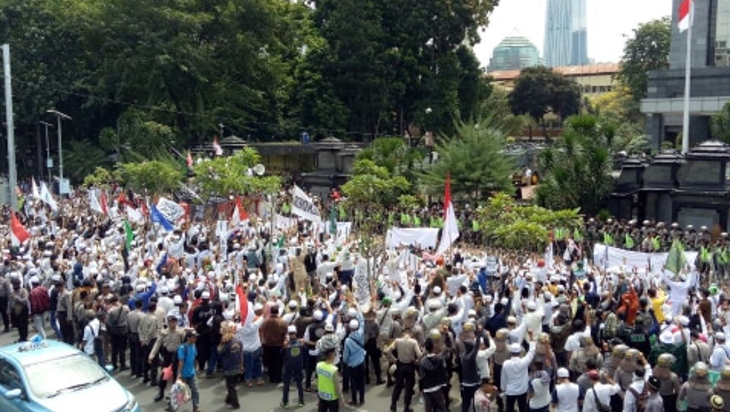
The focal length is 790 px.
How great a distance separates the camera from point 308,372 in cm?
1272

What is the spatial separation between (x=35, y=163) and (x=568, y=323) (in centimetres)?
4322

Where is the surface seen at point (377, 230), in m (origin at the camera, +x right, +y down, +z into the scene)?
(0.40, 0.79, 25.60)

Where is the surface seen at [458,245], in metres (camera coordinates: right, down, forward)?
(2.62, 1.12, 22.27)

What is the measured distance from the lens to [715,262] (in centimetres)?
1722

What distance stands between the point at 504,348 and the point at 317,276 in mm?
7282

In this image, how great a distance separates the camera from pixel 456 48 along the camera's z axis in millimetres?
46758

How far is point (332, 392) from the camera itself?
10.0 metres

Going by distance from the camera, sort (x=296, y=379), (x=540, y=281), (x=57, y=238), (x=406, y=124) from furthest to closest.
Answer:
(x=406, y=124)
(x=57, y=238)
(x=540, y=281)
(x=296, y=379)

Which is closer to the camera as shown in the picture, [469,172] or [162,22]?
[469,172]

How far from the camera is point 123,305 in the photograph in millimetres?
13675

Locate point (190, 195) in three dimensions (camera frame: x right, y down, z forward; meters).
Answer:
(-6.20, -0.38, 28.37)

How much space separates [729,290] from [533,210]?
239 inches

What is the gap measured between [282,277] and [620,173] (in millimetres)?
12739

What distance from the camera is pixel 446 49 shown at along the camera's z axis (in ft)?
152

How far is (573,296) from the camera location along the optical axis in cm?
1355

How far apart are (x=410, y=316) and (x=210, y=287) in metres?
4.71

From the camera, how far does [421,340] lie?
1181 centimetres

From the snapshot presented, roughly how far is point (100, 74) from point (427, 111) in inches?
696

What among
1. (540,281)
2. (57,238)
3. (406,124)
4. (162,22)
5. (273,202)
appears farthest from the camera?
(406,124)

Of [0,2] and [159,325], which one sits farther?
[0,2]

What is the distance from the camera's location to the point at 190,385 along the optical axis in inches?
467

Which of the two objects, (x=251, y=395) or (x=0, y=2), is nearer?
(x=251, y=395)
